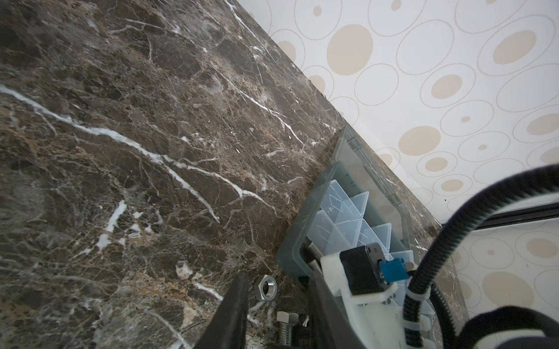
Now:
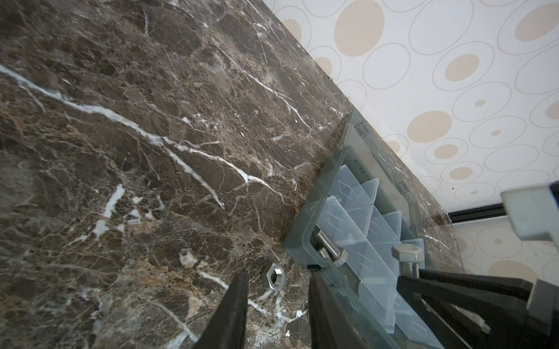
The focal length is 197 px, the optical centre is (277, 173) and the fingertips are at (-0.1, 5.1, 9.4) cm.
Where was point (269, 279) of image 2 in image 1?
[260, 290]
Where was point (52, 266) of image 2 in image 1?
[58, 277]
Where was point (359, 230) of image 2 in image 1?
[348, 242]
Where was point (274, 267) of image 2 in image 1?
[266, 279]
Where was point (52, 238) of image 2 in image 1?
[59, 251]
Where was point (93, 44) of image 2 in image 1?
[101, 72]
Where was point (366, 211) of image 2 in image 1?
[356, 224]
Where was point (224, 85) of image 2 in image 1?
[221, 106]
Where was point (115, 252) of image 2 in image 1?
[116, 264]
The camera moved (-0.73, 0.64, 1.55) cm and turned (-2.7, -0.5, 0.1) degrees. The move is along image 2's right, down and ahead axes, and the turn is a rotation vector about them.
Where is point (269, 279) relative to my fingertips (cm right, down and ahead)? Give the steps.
Match in image 1: (260, 290)
Lens distortion: small
Corrected for the turn = (260, 290) rotated by (2.7, 0.5, -0.1) degrees = (262, 278)
Disparity in x = 262 - 269 = -7 px, too small to triangulate
Depth by eye ≈ 20.2 cm
Right of the camera ≈ -0.9 cm
Down from the camera ≈ 10.2 cm
From the fingertips = (right, down, depth) - fingertips = (-0.9, 10.2, 20.2) - (-0.1, 5.1, 9.4) = (-0.8, 5.1, 10.8) cm
Between the fingers? no
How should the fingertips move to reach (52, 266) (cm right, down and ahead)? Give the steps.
Match in image 1: (58, 277)
Lens distortion: small
Corrected for the turn = (58, 277) rotated by (2.7, 0.5, -0.1) degrees = (67, 265)
Disparity in x = 67 - 52 = 15 px
Pixels from centre = 67 - 277 = -210 px
Depth = (focal length * move right - pixels from centre * move ahead) / disparity = (197 * (-0.73) - (-210) * 1.55) / 15 = (-143.81 - (-325.5)) / 15 = 181.69 / 15 = 12.1 cm
Right of the camera ≈ -14.0 cm
Down from the camera ≈ 5.3 cm
From the fingertips = (right, down, depth) - fingertips = (-14.0, 5.3, 12.1) - (-0.1, 5.1, 9.4) = (-13.9, 0.2, 2.7) cm
Between the fingers? no
